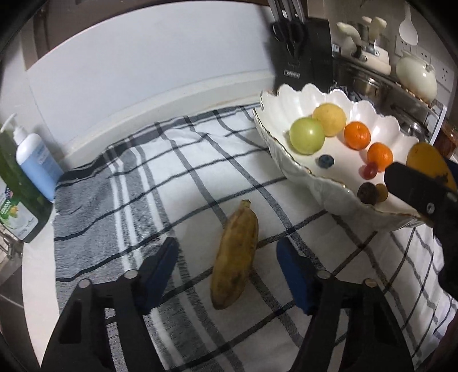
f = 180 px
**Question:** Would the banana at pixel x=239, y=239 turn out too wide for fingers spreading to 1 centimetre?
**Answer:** yes

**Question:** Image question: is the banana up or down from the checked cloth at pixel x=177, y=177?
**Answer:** down

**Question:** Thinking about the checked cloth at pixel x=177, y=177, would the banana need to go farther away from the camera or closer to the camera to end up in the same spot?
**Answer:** farther

